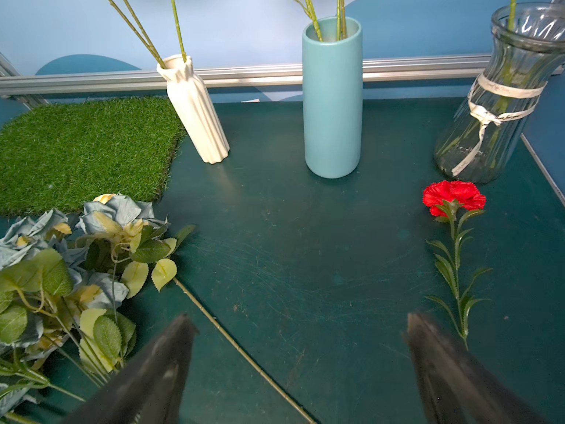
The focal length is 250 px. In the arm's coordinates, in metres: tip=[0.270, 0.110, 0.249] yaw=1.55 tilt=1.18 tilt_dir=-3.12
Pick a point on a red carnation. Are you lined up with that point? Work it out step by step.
Red carnation: pixel (455, 196)
Where the gripper would land, going straight down: (318, 388)
Error right in the image ~ 0.203 m
Error up in the image ~ 0.196 m
Image right, in the arm's axes = (cos(yaw), sin(yaw)) = (cos(1.55), sin(1.55)) = (0.021, 1.000)
Image up, in the arm's axes = (-sin(yaw), cos(yaw)) = (-1.000, 0.021)
Move = error right * image right + error up * image up = 0.203 * (0.021, 1.000) + 0.196 * (-1.000, 0.021) = (-0.192, 0.207) m
Target = tip + move = (0.270, 0.110) + (-0.192, 0.207) = (0.078, 0.317) m
Distance to move = sqrt((-0.192)**2 + 0.207**2) = 0.282 m
Lined up (within 0.02 m)? 0.282 >= 0.02, so no
